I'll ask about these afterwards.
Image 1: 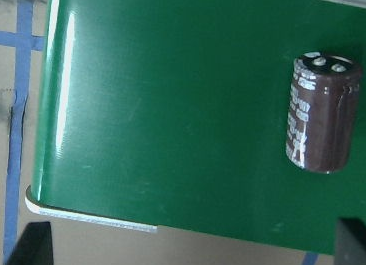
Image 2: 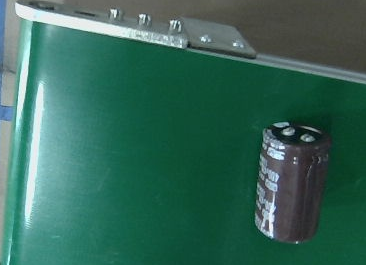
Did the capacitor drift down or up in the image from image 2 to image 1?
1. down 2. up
2. up

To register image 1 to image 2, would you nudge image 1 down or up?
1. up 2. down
2. down

